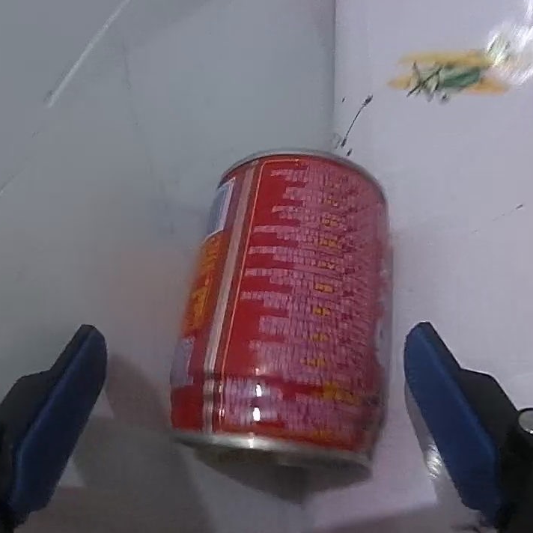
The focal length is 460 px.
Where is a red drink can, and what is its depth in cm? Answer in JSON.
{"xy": [280, 359], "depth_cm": 10.8}
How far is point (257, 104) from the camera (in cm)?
22.5
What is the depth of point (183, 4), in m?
0.193
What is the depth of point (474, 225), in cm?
15.6
